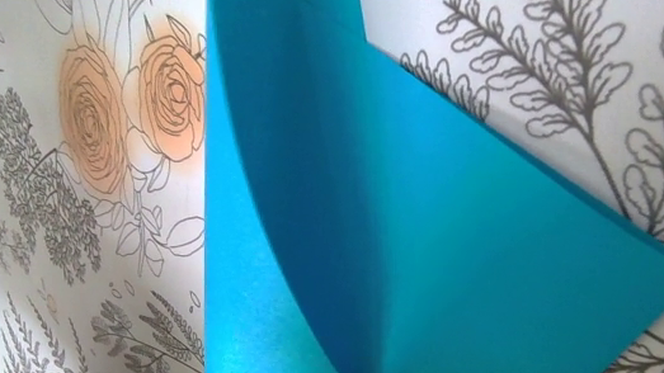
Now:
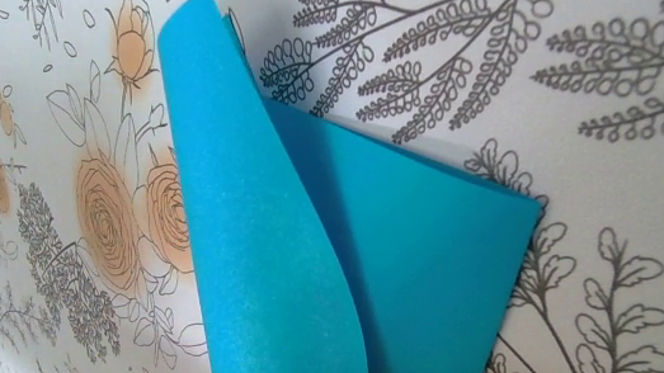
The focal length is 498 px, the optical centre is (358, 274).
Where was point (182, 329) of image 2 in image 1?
[171, 227]
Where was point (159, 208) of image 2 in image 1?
[152, 91]
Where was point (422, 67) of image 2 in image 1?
out of view
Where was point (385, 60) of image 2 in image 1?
out of view
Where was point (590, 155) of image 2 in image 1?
out of view
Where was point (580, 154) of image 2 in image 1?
out of view
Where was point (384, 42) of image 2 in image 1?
out of view
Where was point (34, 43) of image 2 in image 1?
out of view
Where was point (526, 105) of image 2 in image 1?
out of view
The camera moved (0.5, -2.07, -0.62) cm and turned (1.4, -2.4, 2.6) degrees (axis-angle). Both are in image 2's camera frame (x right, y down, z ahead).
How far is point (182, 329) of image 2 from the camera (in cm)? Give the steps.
In image 1: (171, 227)
Lens distortion: small
Corrected for the turn = (171, 227) rotated by (-1.4, 2.4, -2.6) degrees = (193, 248)
Shift in y = 248 - 329 = -81 px
Pixels from centre = 248 - 274 = -26 px
Depth = (focal length * move down - pixels from centre * move ahead) / shift = (498 * (-2.07) - (-26) * (-0.62)) / (-81) = (-1030.86 - 16.12) / (-81) = -1046.98 / (-81) = 12.9 cm
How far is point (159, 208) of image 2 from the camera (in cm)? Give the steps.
In image 1: (152, 91)
Lens distortion: small
Corrected for the turn = (152, 91) rotated by (-1.4, 2.4, -2.6) degrees = (170, 116)
Shift in y = 116 - 208 = -92 px
Pixels from centre = 116 - 274 = -158 px
Depth = (focal length * move down - pixels from centre * move ahead) / shift = (498 * (-2.07) - (-158) * (-0.62)) / (-92) = (-1030.86 - 97.96) / (-92) = -1128.82 / (-92) = 12.3 cm
